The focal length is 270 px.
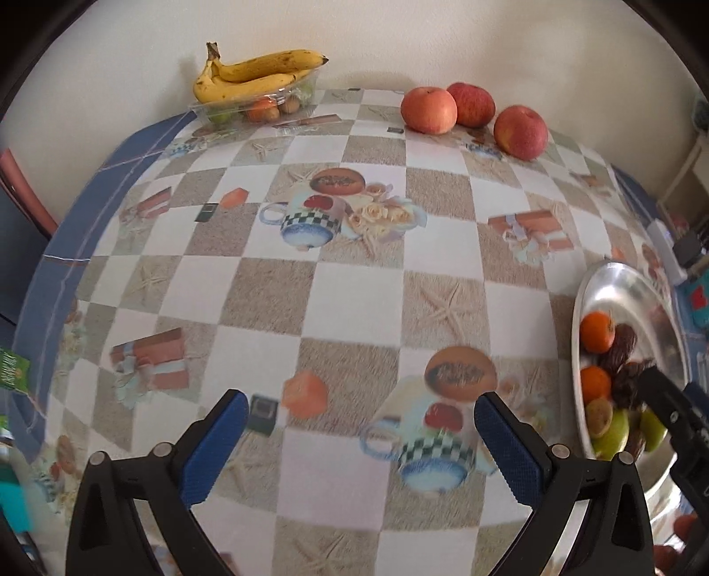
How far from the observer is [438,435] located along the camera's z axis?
0.151 m

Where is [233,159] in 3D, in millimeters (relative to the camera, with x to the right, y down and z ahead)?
(-146, -178, 258)

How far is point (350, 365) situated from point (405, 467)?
0.074 meters

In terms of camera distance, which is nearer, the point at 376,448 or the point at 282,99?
the point at 376,448

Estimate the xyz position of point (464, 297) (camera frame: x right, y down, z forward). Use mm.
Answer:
(77, -10, 190)

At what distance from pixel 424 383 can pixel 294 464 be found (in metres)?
0.096

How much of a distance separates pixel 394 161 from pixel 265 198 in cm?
13.4

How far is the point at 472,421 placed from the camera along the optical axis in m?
0.154

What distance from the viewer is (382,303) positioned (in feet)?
0.617

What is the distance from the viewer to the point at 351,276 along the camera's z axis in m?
0.197

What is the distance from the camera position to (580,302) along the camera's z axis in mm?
153

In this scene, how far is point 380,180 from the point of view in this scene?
23.5cm

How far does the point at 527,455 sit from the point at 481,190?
9.65 inches

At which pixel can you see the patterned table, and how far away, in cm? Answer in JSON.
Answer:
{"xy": [355, 284], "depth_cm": 19.4}

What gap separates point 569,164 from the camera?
28.5cm

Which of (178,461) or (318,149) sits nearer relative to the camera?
(178,461)

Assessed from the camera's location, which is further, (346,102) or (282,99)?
(346,102)

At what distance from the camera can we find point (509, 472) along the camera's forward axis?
0.235 ft
